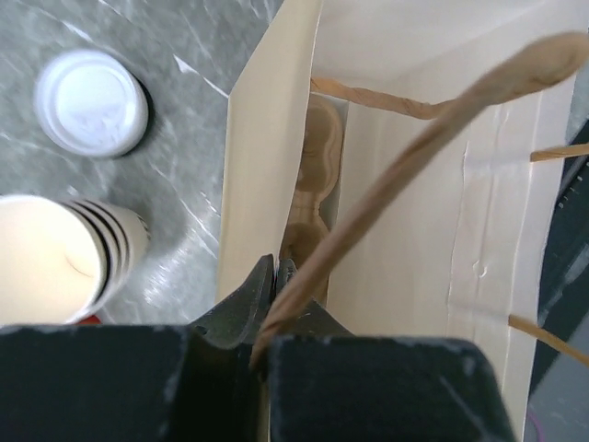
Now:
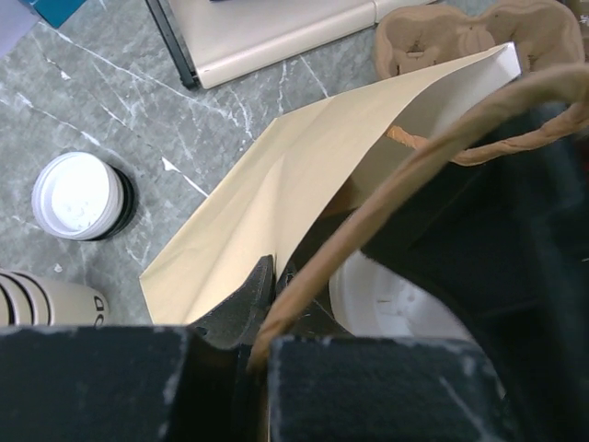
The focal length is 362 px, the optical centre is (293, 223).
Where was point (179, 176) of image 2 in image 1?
[198, 78]
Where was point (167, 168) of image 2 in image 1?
[183, 68]
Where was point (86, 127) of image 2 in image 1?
[69, 16]
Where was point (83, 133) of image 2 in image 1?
[65, 23]
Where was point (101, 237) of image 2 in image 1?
[126, 153]
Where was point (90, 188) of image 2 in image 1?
[107, 95]
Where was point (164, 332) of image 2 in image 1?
on the gripper
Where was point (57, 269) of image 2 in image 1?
[72, 192]
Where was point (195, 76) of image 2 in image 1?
out of view
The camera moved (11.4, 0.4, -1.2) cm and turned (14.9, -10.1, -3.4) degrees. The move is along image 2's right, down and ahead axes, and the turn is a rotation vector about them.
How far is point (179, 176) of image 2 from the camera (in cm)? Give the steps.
Same point in image 1: (198, 78)
Lens distortion: small
With the camera's turn undone = (198, 78) rotated by (-14.9, 10.1, 3.4) degrees = (273, 179)
Parallax in x = 273 - 179 = 94 px
Pixels from centre = 273 - 293 = -20 px
Depth = (focal length * move right - pixels from centre * move ahead) / parallax = (362 * 11.4 - (-20) * (-1.2)) / 94 = (4126.8 - 24) / 94 = 4102.8 / 94 = 43.6 cm
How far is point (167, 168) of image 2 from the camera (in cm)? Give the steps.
Same point in image 1: (183, 68)
Lens distortion: small
With the camera's turn undone = (183, 68) rotated by (-14.9, 10.1, 3.4) degrees = (261, 170)
Parallax in x = 261 - 167 = 94 px
Pixels from centre = 261 - 293 = -32 px
Depth = (focal length * move right - pixels from centre * move ahead) / parallax = (362 * 11.4 - (-32) * (-1.2)) / 94 = (4126.8 - 38.4) / 94 = 4088.4 / 94 = 43.5 cm
